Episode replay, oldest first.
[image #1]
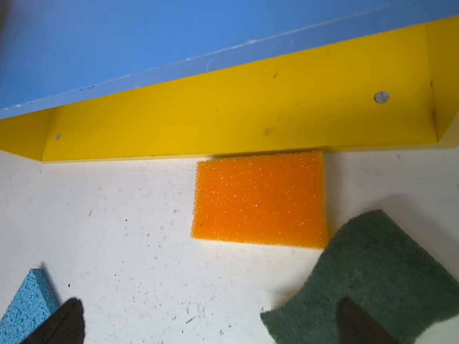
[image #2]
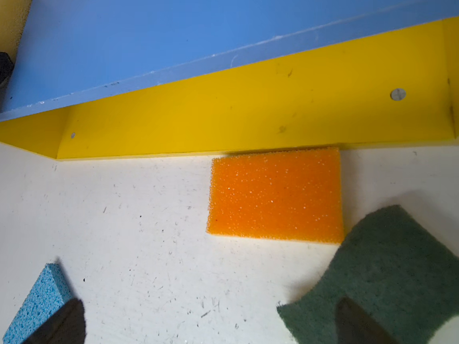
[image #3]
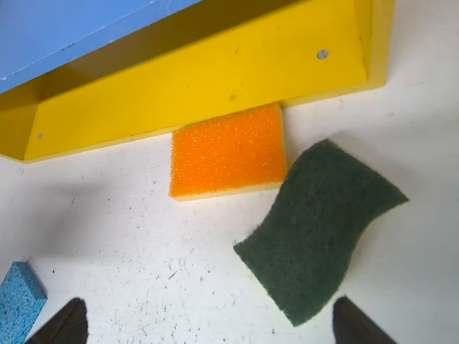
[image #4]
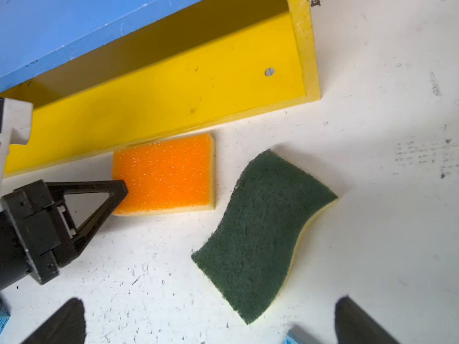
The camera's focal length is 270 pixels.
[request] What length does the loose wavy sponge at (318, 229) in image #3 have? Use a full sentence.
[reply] A ruler laid along the loose wavy sponge at (318, 229) in image #3 would read about 0.110 metres.
